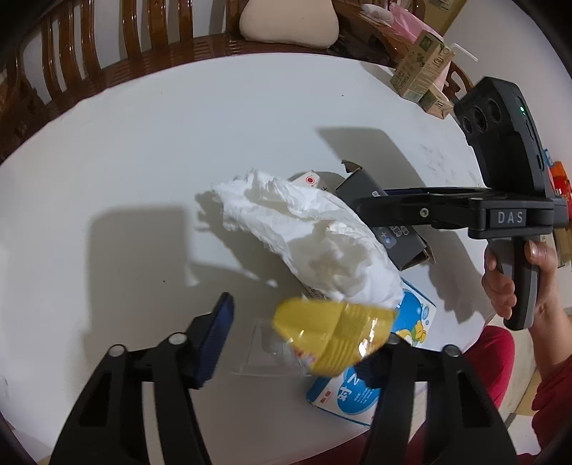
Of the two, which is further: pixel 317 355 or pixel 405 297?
pixel 405 297

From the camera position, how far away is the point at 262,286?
0.499 ft

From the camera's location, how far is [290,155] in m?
0.189

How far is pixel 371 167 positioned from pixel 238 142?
0.438ft

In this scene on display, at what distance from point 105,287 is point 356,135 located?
11.10 inches

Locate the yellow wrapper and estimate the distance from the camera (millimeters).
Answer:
(332,336), 61 millimeters

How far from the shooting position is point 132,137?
0.168 m

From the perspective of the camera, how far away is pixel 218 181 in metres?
0.169

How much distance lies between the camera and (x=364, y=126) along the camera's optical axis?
222 millimetres

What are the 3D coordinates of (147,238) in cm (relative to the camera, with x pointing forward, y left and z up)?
(14.6, 10.6, 0.2)

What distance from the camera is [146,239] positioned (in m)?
0.145

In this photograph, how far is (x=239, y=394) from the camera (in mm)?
126

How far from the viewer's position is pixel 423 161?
0.742ft

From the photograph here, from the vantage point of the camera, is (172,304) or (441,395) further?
(172,304)

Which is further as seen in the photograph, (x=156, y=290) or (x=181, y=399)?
(x=156, y=290)

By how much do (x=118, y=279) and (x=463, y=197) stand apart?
23.8 cm

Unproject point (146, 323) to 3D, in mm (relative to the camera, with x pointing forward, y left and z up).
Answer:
(128, 101, -60)

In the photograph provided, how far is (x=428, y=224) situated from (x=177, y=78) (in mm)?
317
